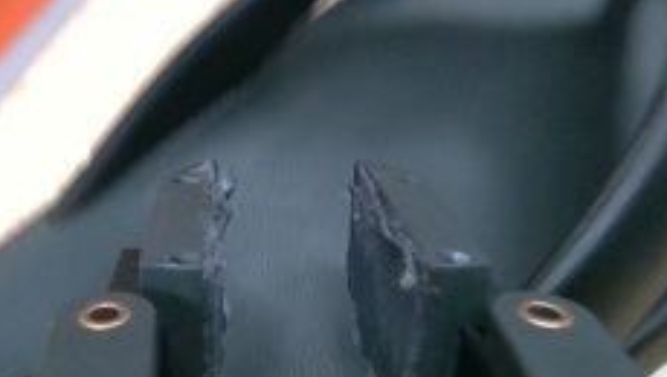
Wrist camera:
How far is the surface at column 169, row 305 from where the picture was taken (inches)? Looks like 2.9 inches.
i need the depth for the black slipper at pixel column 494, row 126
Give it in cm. 15.8 centimeters from the camera.
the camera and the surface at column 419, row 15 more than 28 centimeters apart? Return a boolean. false
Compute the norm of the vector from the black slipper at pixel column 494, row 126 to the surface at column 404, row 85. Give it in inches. About 1.0 inches, straight-line.
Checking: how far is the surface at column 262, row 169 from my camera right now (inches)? Around 6.3 inches.
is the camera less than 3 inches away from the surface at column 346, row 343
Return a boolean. false
